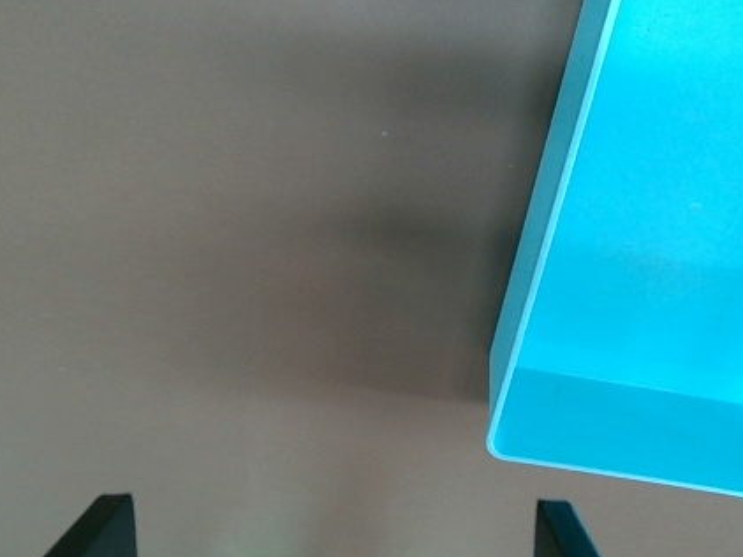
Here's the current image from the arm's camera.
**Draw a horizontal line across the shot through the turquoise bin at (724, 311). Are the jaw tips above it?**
no

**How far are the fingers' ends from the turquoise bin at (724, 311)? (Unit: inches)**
17 inches

